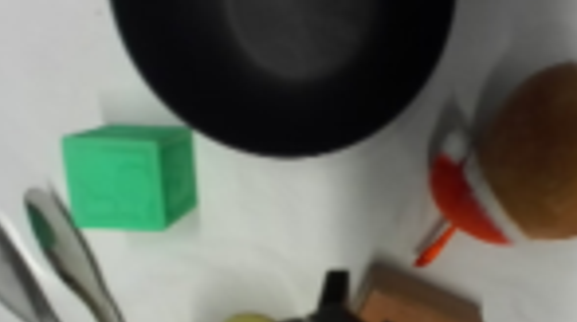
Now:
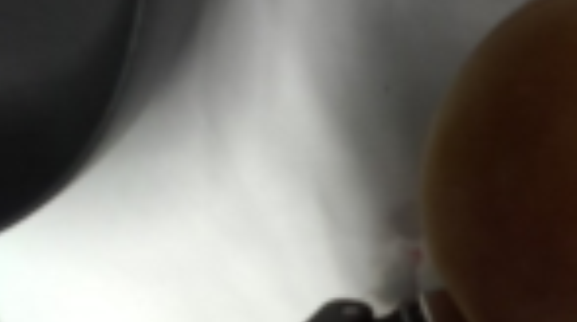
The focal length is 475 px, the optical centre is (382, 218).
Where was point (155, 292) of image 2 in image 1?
[308, 208]
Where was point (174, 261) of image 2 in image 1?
[327, 192]
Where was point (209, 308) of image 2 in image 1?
[337, 222]
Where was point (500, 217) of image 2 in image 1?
[528, 191]
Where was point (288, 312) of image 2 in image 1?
[381, 232]
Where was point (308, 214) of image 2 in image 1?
[410, 181]
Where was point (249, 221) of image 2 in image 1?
[377, 179]
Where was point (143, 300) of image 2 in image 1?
[299, 211]
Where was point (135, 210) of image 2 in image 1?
[315, 160]
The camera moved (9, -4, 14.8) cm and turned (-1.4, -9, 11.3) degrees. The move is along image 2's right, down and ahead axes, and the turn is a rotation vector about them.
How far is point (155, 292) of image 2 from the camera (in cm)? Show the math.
In image 1: (308, 208)
Lens distortion: small
With the camera's turn undone = (308, 208) rotated by (1.4, 9, -11.3) degrees = (381, 204)
Disparity in x = 381 − 155 = 226 px
Pixels from centre = 381 − 382 = -1 px
Depth = (focal length × move right − pixels from centre × move ahead) / disparity = (475 × 9 − (-1) × 14.8) / 226 = (4275 − (-14.8)) / 226 = 4289.8 / 226 = 19.0 cm
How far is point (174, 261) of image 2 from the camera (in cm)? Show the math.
In image 1: (327, 192)
Lens distortion: small
With the camera's turn undone = (327, 192) rotated by (1.4, 9, -11.3) degrees = (396, 185)
Disparity in x = 396 − 174 = 222 px
Pixels from centre = 396 − 382 = 14 px
Depth = (focal length × move right − pixels from centre × move ahead) / disparity = (475 × 9 − 14 × 14.8) / 222 = (4275 − 207.2) / 222 = 4067.8 / 222 = 18.3 cm
